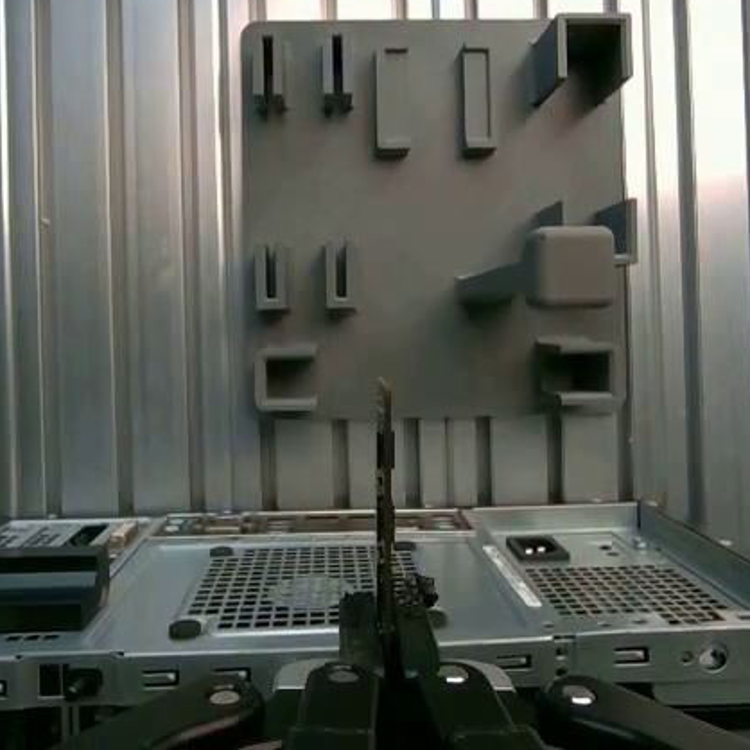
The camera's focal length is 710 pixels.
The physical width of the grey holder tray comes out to 7.9 inches.
